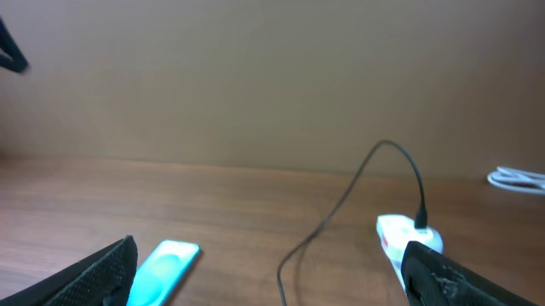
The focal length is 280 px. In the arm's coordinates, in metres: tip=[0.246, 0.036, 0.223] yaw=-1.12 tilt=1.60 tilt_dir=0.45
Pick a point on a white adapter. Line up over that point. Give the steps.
White adapter: at (396, 229)
Where the gripper would land: below the image
Gap right in the image: about 0.165 m
Gap up in the image: about 0.228 m
Image right, in the arm's axes = (cos(yaw), sin(yaw)) = (cos(-1.12), sin(-1.12)) = (0.436, -0.900)
Image up, in the arm's axes = (-sin(yaw), cos(yaw)) = (0.900, 0.436)
Move = gap right * image right + gap up * image up = 0.165 * (0.436, -0.900) + 0.228 * (0.900, 0.436) = (0.277, -0.049) m
Goal = tip + move = (0.246, 0.036) + (0.277, -0.049) = (0.523, -0.013) m
Length of the move = sqrt(0.277^2 + (-0.049)^2) = 0.281 m
Lined up already (within 0.02 m)? 0.281 >= 0.02, so no
